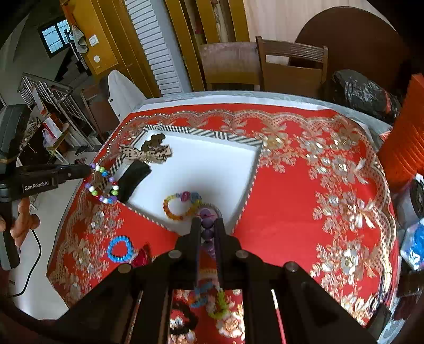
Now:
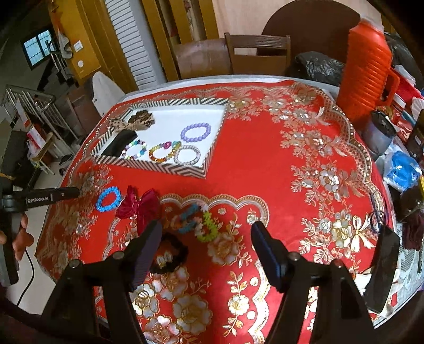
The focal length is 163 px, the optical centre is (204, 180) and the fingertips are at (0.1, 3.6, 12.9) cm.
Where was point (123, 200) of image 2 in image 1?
[135, 258]
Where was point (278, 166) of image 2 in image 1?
[304, 244]
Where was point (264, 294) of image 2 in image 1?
out of view
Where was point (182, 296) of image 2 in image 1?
out of view
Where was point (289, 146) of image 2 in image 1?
[322, 216]
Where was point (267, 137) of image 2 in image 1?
[300, 201]
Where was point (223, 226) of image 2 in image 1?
[234, 306]
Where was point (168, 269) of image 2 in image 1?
[178, 331]
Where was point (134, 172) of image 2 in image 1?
[147, 224]
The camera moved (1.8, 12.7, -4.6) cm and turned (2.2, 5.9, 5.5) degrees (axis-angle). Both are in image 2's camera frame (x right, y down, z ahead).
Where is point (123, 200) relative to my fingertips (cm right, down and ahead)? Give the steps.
In image 1: (135, 258)
Lens distortion: too large to triangulate
Estimated depth: about 27.8 cm
Right of the camera: about -15.4 cm
Down from the camera: about 3.8 cm
From the fingertips = (right, down, depth) - fingertips = (-15.4, 3.8, 27.8) - (0.1, 3.6, 12.9) = (-15.5, 0.2, 14.9) cm
Between the fingers? no
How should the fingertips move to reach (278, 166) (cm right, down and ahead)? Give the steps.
In image 1: (304, 244)
Lens distortion: too large to triangulate
Estimated depth: about 27.7 cm
Right of the camera: about 13.5 cm
Down from the camera: about -2.7 cm
From the fingertips = (right, down, depth) - fingertips = (13.5, -2.7, 27.7) - (0.1, 3.6, 12.9) = (13.4, -6.3, 14.8) cm
Between the fingers? no
